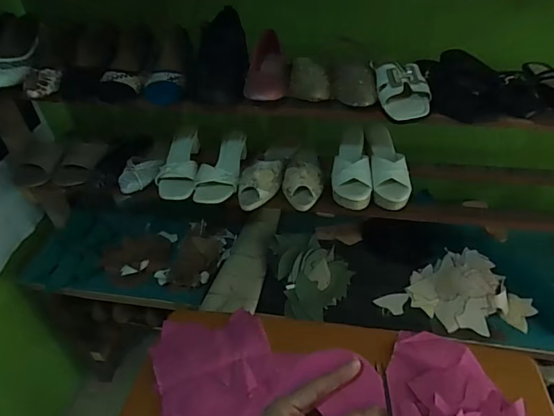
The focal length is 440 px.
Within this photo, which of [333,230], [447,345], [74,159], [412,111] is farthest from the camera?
[333,230]

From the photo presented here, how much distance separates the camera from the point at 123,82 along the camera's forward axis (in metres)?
0.815

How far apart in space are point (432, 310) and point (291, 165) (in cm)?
46.6

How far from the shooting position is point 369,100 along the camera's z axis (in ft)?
2.490

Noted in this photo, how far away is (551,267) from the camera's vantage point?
1108mm

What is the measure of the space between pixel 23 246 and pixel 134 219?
30.2cm

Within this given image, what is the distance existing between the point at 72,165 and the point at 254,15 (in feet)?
1.827

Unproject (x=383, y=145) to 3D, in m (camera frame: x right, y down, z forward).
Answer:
(0.235, -0.139, 0.968)

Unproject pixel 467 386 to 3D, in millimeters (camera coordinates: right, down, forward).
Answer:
(334, 312, 767)

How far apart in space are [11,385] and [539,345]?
131.1 cm

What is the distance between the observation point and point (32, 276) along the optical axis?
1147mm

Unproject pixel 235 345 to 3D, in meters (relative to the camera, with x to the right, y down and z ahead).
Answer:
(-0.079, 0.264, 0.839)

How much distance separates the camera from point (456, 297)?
3.255 ft

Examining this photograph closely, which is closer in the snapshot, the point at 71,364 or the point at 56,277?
the point at 56,277

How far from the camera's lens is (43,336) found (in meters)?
1.244

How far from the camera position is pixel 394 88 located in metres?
0.768

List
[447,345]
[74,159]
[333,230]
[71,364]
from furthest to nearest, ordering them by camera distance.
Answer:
[71,364] > [333,230] > [74,159] > [447,345]

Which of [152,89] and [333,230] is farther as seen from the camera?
[333,230]

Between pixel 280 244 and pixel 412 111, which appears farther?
pixel 280 244

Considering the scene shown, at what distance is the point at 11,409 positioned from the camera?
118.3 cm

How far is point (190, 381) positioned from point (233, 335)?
0.112 meters

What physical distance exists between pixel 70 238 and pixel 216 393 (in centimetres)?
60.8

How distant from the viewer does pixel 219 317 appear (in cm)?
90.7
